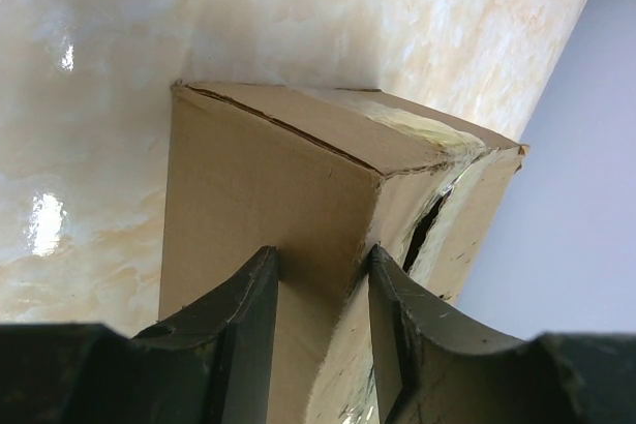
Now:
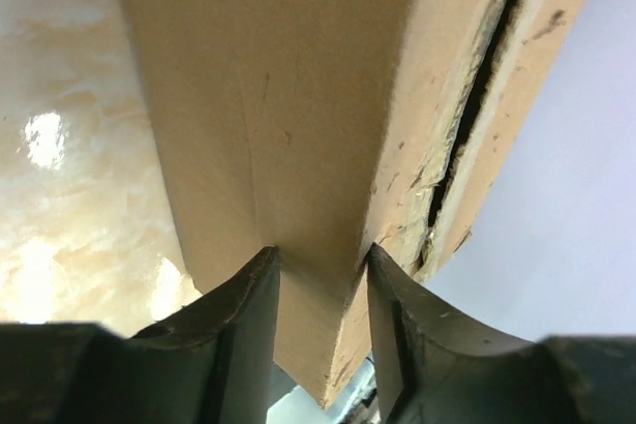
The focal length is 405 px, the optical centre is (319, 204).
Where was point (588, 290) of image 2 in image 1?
hidden
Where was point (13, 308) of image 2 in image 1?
out of view
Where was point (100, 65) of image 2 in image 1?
[142, 248]
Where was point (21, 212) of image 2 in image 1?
hidden
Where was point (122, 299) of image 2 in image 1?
hidden
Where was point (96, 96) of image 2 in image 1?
[136, 269]
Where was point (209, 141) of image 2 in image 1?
hidden
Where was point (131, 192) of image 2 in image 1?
hidden
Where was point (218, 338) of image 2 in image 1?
on the gripper
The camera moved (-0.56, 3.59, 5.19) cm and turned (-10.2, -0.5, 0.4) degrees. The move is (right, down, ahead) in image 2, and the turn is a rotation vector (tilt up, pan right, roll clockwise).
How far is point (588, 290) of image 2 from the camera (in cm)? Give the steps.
Match in image 1: hidden, so can't triangulate
Depth by eye ≈ 69.9 cm
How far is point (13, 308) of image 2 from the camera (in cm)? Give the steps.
Match in image 1: out of view, so can't triangulate
Depth by eye ≈ 16.4 cm
